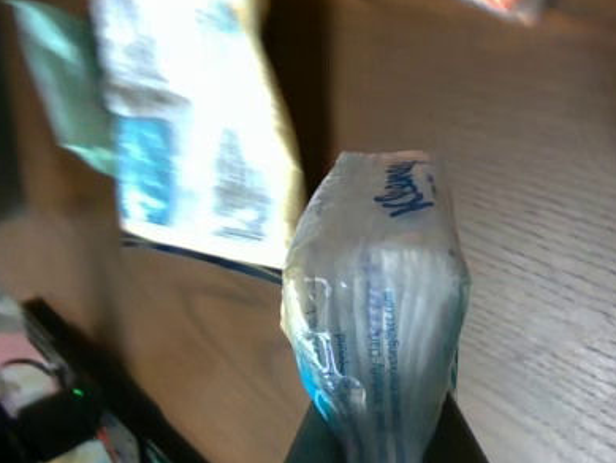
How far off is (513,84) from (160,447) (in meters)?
0.447

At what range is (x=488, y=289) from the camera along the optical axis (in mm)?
212

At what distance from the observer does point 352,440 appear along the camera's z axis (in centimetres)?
7.5

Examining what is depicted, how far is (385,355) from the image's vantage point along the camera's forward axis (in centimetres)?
7.3

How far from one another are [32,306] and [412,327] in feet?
2.370

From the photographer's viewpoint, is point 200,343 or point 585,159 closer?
point 585,159

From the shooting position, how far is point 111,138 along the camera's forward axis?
35.2cm

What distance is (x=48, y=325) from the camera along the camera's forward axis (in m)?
0.653

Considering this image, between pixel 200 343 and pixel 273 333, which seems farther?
pixel 200 343

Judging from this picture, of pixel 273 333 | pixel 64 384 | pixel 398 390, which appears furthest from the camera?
pixel 64 384

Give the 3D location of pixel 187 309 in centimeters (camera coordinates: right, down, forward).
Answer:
(-9.2, 6.1, 41.3)

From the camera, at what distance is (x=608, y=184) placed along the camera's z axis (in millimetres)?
166

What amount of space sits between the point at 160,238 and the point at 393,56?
17.1 cm

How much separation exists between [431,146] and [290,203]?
0.078 meters

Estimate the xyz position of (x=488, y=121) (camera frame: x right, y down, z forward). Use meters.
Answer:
(0.070, -0.043, 0.193)

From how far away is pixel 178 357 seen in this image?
44.9 cm

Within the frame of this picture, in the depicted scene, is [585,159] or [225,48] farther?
[225,48]

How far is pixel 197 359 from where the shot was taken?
1.390 ft

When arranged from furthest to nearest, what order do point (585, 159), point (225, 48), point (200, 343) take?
1. point (200, 343)
2. point (225, 48)
3. point (585, 159)

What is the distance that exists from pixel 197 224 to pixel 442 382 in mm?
232

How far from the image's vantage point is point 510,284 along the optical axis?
0.666 feet

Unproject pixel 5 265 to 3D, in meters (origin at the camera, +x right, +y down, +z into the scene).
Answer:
(-0.422, 0.049, 0.772)
